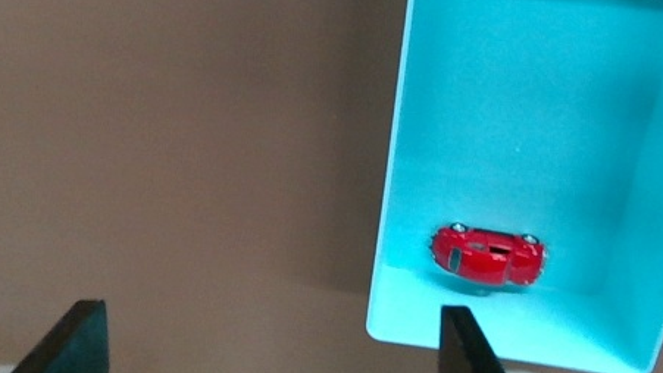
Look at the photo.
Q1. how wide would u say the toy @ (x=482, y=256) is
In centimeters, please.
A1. approximately 4.5 centimeters

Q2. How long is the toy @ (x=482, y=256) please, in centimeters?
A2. approximately 10.0 centimeters

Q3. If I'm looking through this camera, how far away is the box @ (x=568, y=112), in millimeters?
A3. approximately 488 millimeters

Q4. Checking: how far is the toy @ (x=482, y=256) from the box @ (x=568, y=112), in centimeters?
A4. approximately 14.6 centimeters

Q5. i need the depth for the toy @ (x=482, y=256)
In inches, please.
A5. approximately 19.7 inches

